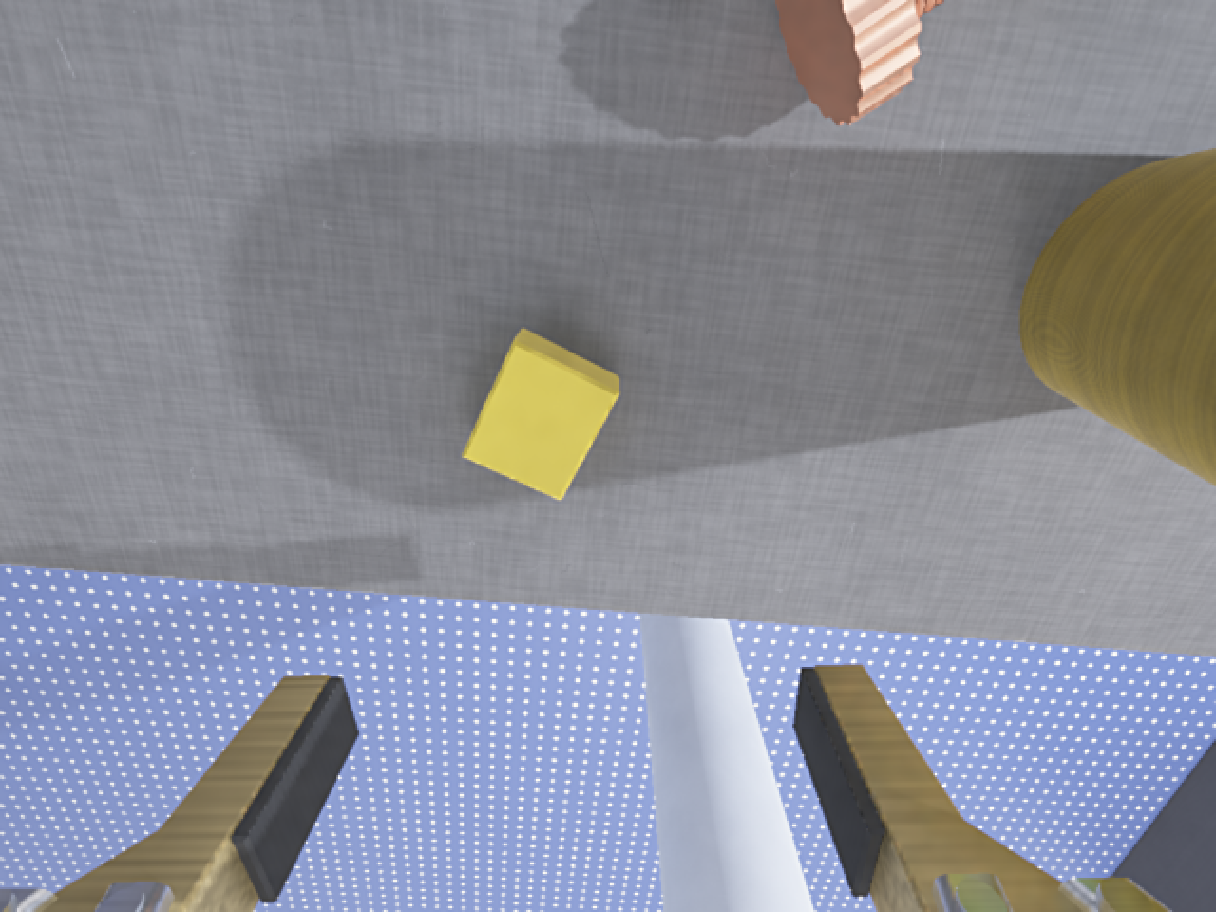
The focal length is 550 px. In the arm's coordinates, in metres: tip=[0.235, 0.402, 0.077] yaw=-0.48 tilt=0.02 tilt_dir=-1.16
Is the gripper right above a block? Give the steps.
Block: at (542, 415)
Spot straight below the gripper: (584, 525)
Offset right in the image ~ -0.007 m
Offset up in the image ~ 0.037 m
Image right, in the arm's axes = (cos(yaw), sin(yaw)) = (cos(-0.48), sin(-0.48)) = (0.887, -0.462)
Image up, in the arm's axes = (-sin(yaw), cos(yaw)) = (0.462, 0.887)
Move = offset right * image right + offset up * image up = -0.007 * (0.887, -0.462) + 0.037 * (0.462, 0.887) = (0.011, 0.036) m
Goal = tip + move = (0.235, 0.402) + (0.011, 0.036) = (0.246, 0.438) m
Length of the move = sqrt(0.011**2 + 0.036**2) = 0.038 m
Lined up (within 0.02 m)? 0.038 >= 0.02, so no
